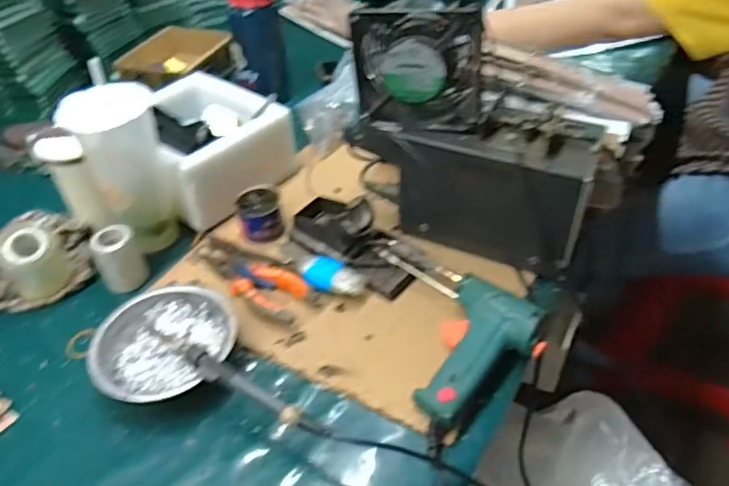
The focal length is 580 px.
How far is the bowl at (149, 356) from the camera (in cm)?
54.7
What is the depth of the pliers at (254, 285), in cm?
61.8
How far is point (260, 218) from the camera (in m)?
0.658
